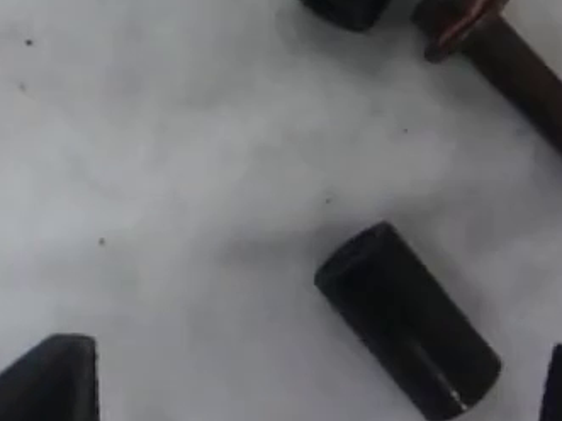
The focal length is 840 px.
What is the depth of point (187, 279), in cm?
15.9
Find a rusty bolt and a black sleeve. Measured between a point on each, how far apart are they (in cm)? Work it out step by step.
Rusty bolt: at (559, 119), depth ≈ 16.2 cm
Black sleeve: at (406, 323), depth ≈ 15.0 cm
Gap across the image ≈ 4.8 cm
Depth gap = 16.2 - 15.0 = 1.2 cm
Total distance = √(gap across the image² + depth gap²) = √(4.8² + 1.2²) = 4.9 cm
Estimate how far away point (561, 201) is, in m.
0.17
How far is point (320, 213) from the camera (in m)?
0.16
